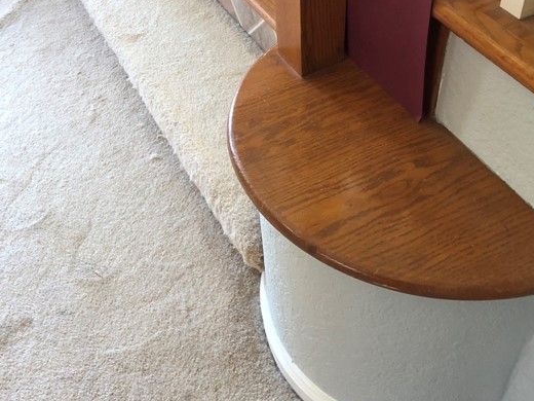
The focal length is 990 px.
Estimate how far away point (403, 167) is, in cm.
143.9
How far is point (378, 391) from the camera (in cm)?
163.5
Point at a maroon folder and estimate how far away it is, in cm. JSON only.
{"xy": [390, 13], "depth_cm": 143.8}
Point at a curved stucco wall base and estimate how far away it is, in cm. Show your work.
Location: (392, 341)
Edges: (265, 300), (507, 378)
Span in the image = √((507 - 265)² + (378 - 300)²) = 254 px
True span ≈ 40.2 cm
Depth = focal length × true span / span in the image = 990 × 40.2 / 254 = 156.7 cm
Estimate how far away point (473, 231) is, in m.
1.368
